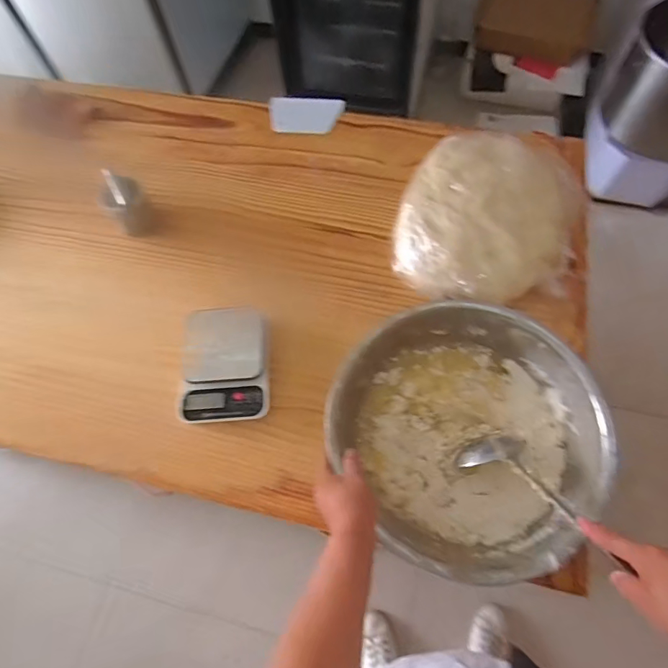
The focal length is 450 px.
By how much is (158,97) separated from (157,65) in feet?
3.161

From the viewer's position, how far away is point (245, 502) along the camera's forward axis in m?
0.589

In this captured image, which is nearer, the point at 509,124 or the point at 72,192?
the point at 72,192

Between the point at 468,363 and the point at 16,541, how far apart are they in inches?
56.22

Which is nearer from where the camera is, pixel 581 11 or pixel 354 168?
pixel 354 168

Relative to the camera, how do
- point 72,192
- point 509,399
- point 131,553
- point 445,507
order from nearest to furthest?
1. point 445,507
2. point 509,399
3. point 72,192
4. point 131,553

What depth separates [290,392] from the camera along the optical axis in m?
0.666

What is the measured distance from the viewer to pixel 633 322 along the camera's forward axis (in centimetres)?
140.4

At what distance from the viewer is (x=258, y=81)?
1807mm

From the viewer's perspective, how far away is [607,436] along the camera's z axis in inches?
20.80

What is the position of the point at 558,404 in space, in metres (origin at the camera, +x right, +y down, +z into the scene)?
(0.301, 0.094, 0.597)

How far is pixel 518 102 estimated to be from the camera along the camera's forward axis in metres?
1.468

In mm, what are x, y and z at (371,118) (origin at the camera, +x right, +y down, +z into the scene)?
(72, -420, 868)

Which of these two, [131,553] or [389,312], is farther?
[131,553]

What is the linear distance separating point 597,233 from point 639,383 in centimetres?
49.7

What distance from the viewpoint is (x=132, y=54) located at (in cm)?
159.1

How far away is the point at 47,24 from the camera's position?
1411 millimetres

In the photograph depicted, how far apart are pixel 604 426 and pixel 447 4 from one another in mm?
1504

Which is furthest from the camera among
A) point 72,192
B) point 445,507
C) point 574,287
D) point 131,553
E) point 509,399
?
point 131,553

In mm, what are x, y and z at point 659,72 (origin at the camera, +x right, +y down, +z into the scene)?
(773, -622, 1059)

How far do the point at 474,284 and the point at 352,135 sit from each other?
0.400 m

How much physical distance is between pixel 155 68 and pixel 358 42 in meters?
0.819

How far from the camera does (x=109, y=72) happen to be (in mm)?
1586
